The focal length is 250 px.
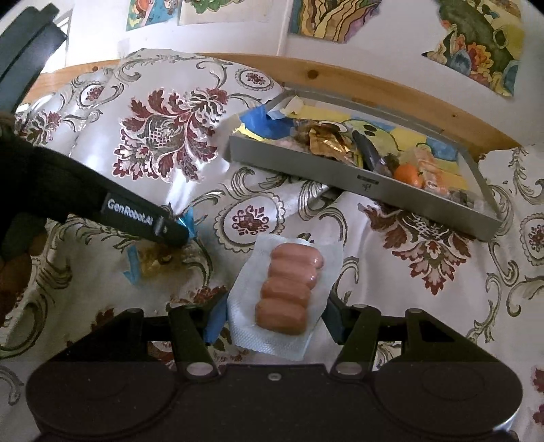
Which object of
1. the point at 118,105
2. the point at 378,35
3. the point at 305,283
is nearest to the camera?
the point at 305,283

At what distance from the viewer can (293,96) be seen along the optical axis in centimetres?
43.5

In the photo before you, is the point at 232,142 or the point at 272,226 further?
the point at 232,142

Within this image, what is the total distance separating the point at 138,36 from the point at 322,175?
75.8cm

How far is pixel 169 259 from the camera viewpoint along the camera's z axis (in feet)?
0.714

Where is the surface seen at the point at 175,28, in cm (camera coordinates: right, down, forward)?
(-27.1, -55.9, 47.7)

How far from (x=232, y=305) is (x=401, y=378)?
0.098m

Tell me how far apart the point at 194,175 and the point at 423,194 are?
0.872 ft

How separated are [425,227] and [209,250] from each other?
223mm

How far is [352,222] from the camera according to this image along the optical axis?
0.244 meters

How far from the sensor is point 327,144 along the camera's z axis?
0.897 feet

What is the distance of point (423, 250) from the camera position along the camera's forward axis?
0.222 m

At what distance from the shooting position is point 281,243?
16.0 centimetres

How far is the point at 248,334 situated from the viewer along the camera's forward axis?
12.4cm

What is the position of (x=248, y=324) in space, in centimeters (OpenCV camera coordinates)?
(-1.4, 4.7, 12.5)

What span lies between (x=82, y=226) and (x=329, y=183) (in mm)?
267

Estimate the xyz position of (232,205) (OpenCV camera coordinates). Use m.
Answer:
(-0.047, -0.032, 0.276)

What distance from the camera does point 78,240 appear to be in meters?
0.189

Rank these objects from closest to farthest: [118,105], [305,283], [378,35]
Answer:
[305,283]
[118,105]
[378,35]

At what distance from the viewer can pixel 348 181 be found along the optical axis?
0.265 metres

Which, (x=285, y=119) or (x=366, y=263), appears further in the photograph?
(x=285, y=119)

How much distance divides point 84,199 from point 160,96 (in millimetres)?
306

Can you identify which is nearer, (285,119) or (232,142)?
(232,142)
